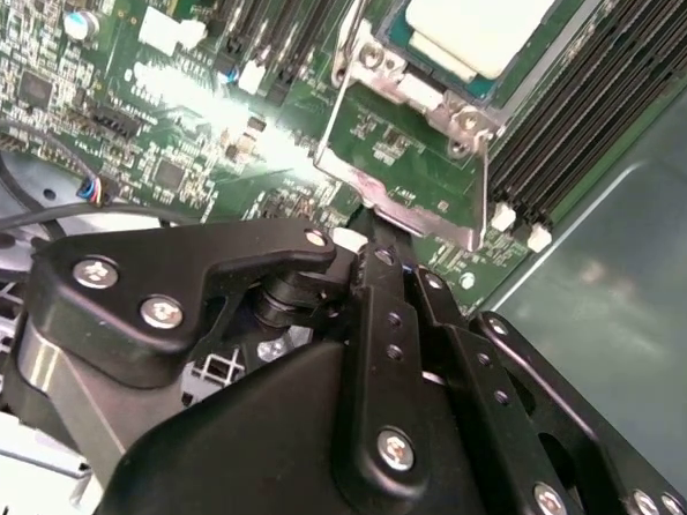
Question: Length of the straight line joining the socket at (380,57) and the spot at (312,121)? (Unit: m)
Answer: 0.037 meters

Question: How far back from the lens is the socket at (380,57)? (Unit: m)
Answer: 0.167 meters

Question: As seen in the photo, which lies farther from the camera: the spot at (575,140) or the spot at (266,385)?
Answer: The spot at (575,140)

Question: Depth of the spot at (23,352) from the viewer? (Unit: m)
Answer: 0.072 meters

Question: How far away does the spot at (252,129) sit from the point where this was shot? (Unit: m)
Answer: 0.188 meters

